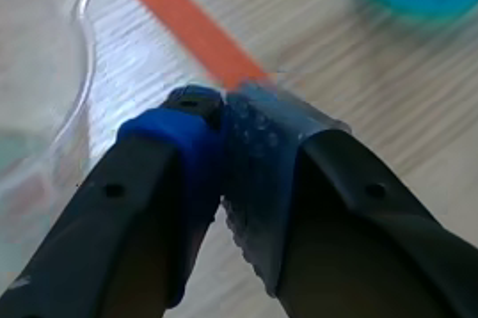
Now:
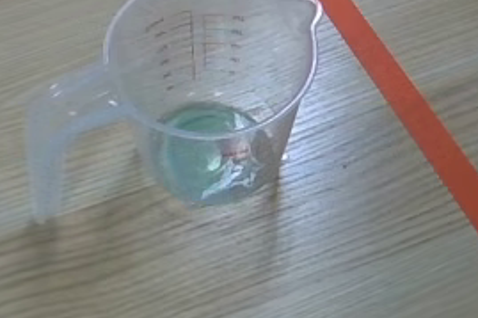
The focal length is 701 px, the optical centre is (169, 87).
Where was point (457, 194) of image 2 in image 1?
hidden
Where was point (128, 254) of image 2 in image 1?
out of view
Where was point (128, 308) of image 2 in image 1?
out of view
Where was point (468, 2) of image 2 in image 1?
out of view
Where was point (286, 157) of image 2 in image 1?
hidden
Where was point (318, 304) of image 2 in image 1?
out of view
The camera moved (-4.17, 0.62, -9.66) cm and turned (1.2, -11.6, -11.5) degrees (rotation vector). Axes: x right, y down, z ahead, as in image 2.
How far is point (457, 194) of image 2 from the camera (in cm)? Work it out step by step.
Match in image 1: hidden, so can't triangulate
Estimated depth ≈ 35.3 cm
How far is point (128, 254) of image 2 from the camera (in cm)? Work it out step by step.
Match in image 1: out of view, so can't triangulate
Estimated depth ≈ 34.0 cm
